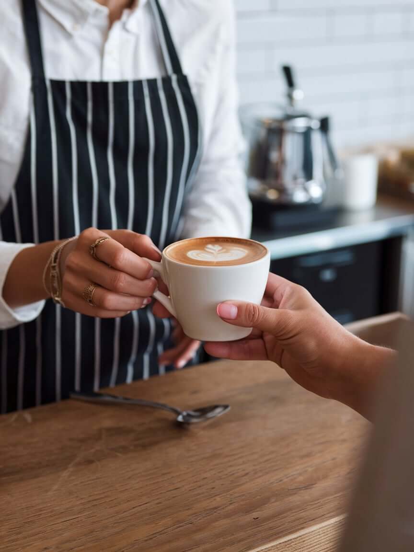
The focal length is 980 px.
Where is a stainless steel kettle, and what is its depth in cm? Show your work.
Pixel: (287, 152)
Edges: (283, 66), (301, 203)
Size in the image = sqrt((301 - 283)^2 + (203 - 66)^2) = 138 px
Actual size ≈ 24.4 cm
Depth = focal length * actual size / size in the image = 980 * 24.4 / 138 = 173.3 cm
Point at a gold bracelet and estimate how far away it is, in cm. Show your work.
Pixel: (55, 273)
Edges: (53, 300), (58, 243)
Size in the image = sqrt((58 - 53)^2 + (300 - 243)^2) = 57 px
Actual size ≈ 5.8 cm
Depth = focal length * actual size / size in the image = 980 * 5.8 / 57 = 99.7 cm
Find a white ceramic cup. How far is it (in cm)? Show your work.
Pixel: (210, 293)
Edges: (155, 297), (264, 290)
Size in the image = sqrt((264 - 155)^2 + (297 - 290)^2) = 109 px
Actual size ≈ 9.7 cm
Depth = focal length * actual size / size in the image = 980 * 9.7 / 109 = 87.2 cm
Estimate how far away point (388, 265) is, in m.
1.847
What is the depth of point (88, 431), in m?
0.959
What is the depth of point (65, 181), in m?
1.189
